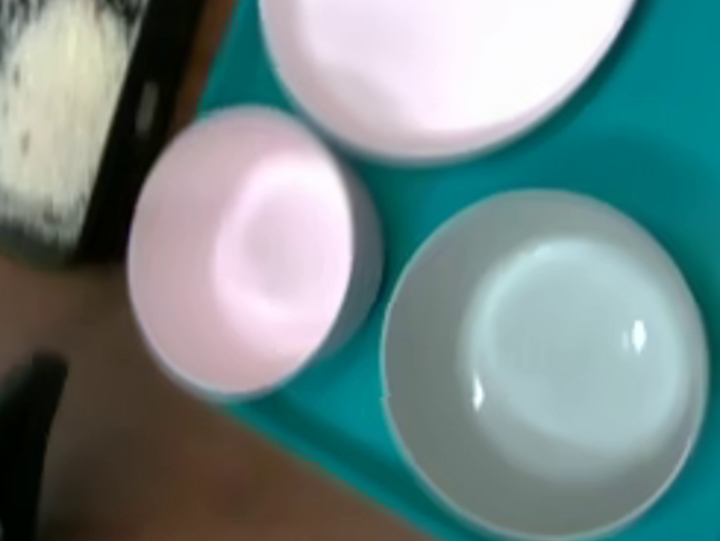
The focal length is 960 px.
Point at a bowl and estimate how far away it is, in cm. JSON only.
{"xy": [542, 330], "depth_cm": 37.7}
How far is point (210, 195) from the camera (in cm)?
45.0
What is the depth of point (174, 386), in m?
0.47
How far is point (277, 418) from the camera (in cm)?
42.9
